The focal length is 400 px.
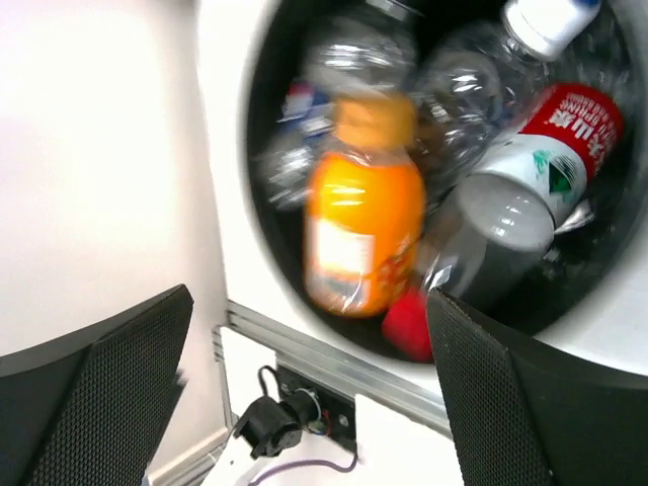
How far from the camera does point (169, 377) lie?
0.433 ft

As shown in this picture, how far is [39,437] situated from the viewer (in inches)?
2.83

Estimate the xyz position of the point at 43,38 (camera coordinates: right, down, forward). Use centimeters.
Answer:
(-43.9, -32.8, 61.2)

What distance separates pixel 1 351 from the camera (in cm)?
63.4

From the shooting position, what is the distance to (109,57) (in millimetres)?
684

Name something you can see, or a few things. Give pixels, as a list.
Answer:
- red-label bottle (552, 137)
- white-capped bottle (471, 86)
- orange bottle (362, 233)
- blurry clear bottle (349, 51)

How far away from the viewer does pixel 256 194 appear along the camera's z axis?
29.0 cm

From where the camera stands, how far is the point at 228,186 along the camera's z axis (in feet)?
2.581

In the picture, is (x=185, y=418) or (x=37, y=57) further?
(x=185, y=418)

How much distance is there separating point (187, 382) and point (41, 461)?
0.917 metres

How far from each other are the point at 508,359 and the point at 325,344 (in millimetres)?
616

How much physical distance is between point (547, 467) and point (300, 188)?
232mm

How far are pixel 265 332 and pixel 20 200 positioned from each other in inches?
18.71

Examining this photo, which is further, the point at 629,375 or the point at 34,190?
the point at 34,190

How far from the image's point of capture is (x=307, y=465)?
0.786 meters

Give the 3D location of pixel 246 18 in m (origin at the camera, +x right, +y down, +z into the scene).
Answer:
(-0.127, -0.377, 0.643)

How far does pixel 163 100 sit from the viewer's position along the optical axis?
2.516 feet

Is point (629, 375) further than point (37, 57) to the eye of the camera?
No
